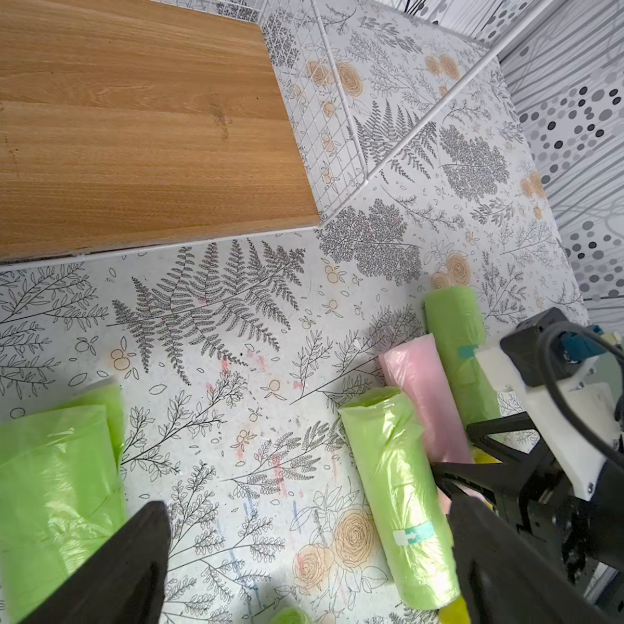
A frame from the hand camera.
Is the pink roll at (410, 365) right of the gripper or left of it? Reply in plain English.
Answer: Relative to the gripper, the pink roll at (410, 365) is on the right.
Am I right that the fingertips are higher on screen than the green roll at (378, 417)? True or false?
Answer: False.
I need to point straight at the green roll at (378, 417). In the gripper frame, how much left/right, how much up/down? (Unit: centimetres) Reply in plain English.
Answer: The alignment correction needed for the green roll at (378, 417) in the gripper frame is 5.3 cm to the right and 9.2 cm down.
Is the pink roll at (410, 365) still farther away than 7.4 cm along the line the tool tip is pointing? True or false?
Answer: True.
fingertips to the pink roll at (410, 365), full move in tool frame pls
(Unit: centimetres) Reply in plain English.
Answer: Measured from the fingertips in the gripper's own frame, the pink roll at (410, 365) lies 8.6 cm to the right, 8.0 cm down and 18.1 cm forward.
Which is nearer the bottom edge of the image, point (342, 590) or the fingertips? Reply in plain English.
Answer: Point (342, 590) is nearer the bottom of the image than the fingertips.
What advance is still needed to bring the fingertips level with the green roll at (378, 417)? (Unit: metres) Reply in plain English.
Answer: In the gripper's forward direction, the gap from the tips to the green roll at (378, 417) measures 0.136 m.
